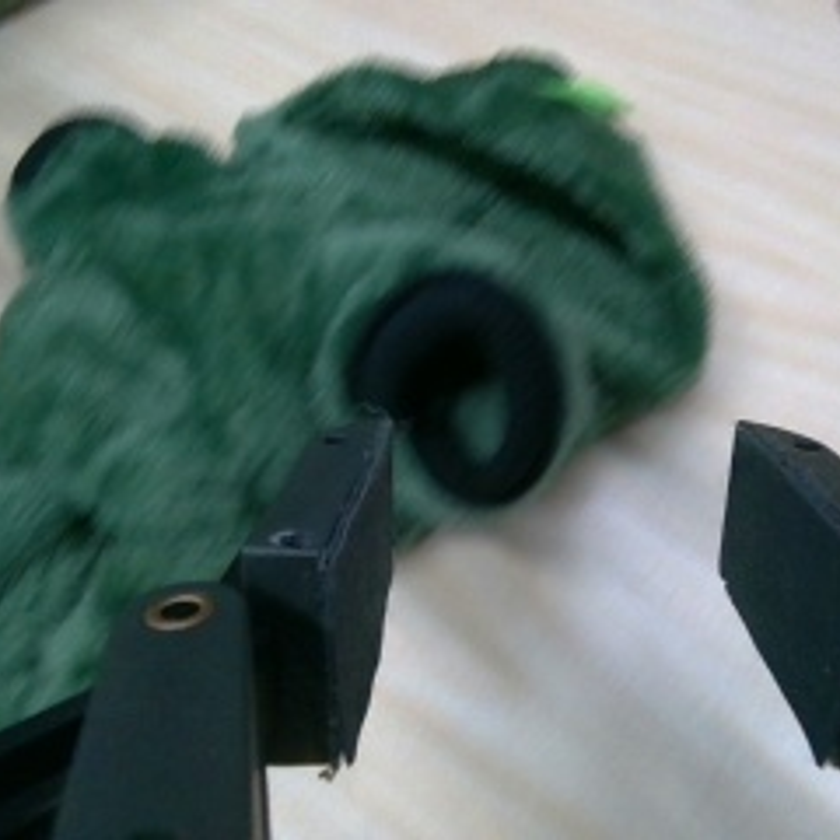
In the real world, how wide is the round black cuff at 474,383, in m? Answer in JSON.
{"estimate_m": 0.041}
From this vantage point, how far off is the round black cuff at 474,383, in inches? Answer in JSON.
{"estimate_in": 5.8}
